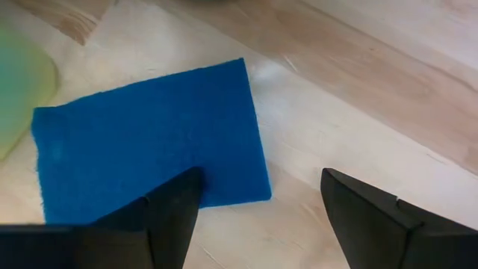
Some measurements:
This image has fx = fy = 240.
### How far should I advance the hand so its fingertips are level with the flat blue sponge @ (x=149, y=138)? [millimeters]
12mm.

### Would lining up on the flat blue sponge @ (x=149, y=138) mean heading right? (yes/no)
No.

